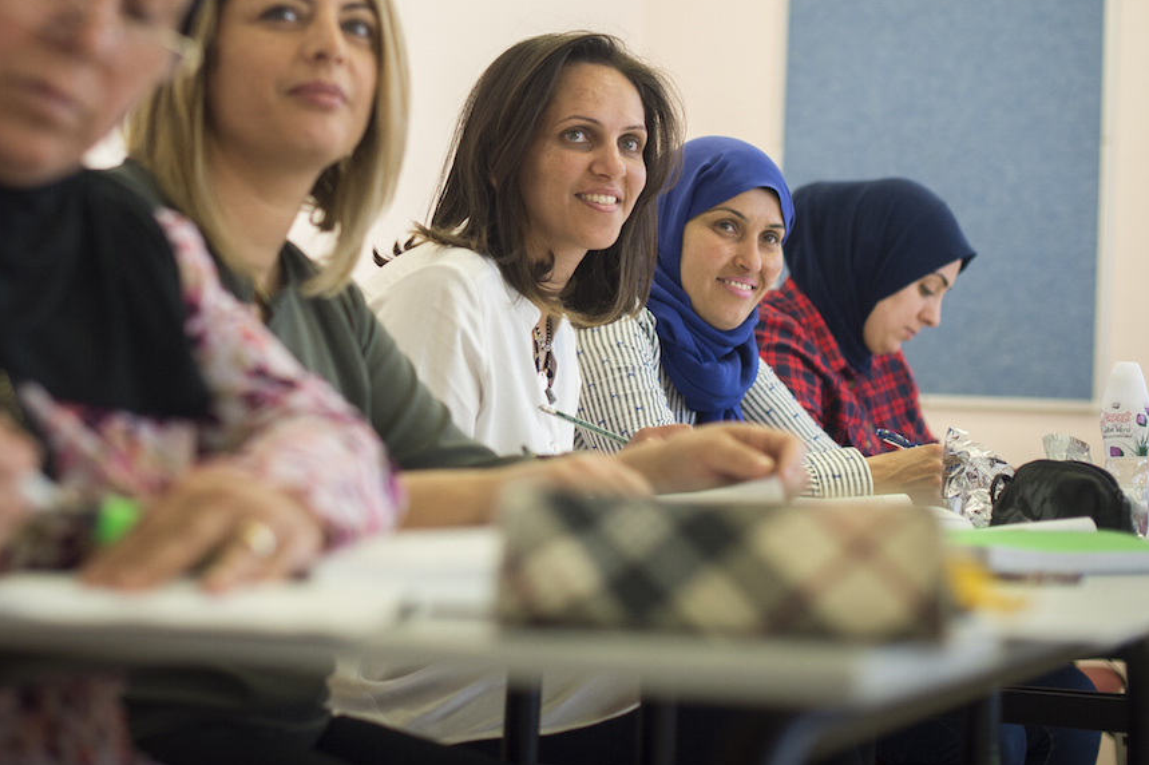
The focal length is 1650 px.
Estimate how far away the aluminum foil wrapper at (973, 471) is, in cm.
246.1
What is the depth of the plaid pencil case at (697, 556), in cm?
79.0
